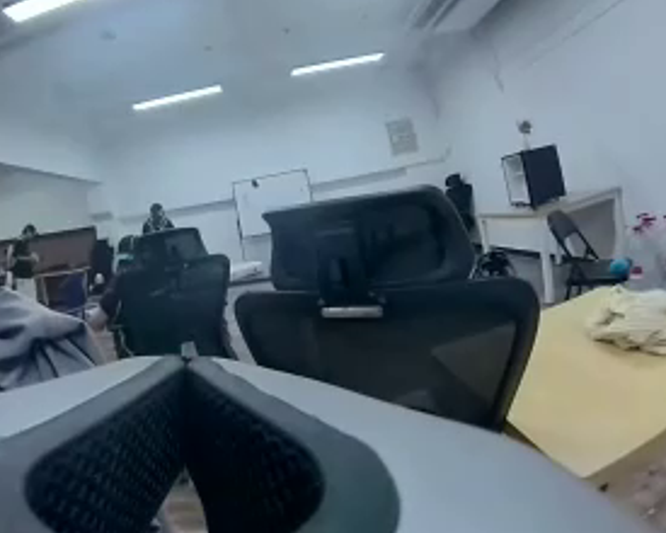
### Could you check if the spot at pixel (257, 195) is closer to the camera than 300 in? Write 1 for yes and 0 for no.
1

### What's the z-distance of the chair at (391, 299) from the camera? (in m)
0.589 m

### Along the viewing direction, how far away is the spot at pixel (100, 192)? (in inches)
180.7 in

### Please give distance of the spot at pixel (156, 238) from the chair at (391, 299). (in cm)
120.0 cm

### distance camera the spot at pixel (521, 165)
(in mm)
3039 mm

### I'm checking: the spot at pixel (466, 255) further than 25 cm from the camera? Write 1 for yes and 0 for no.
1

